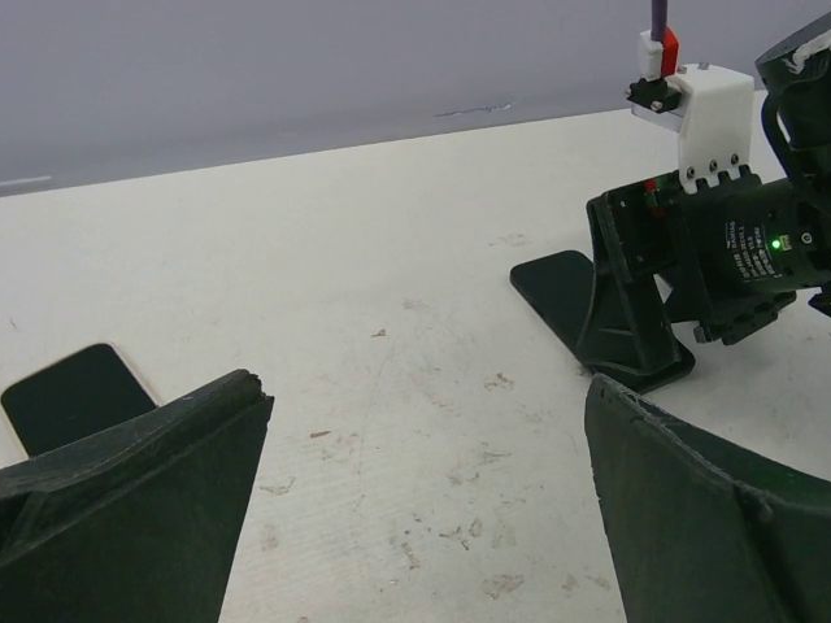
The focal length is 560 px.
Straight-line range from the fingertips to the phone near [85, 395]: 301 mm.
